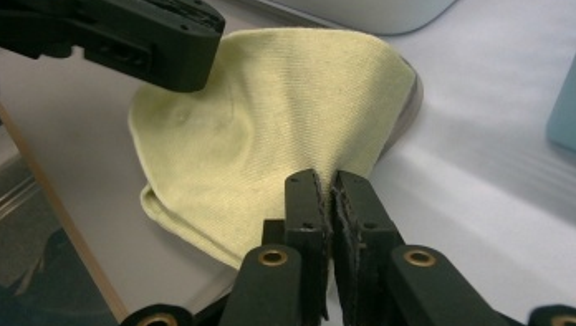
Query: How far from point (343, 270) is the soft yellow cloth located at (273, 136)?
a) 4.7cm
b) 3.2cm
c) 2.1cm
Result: a) 4.7cm
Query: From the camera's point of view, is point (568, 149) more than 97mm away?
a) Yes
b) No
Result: a) Yes
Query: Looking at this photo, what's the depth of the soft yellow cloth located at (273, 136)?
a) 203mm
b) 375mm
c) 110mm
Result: c) 110mm
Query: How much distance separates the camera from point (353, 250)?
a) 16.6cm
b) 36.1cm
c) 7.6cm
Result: c) 7.6cm
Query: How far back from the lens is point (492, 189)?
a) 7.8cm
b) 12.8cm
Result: b) 12.8cm
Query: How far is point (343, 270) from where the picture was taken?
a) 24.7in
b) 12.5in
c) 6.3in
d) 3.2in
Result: d) 3.2in
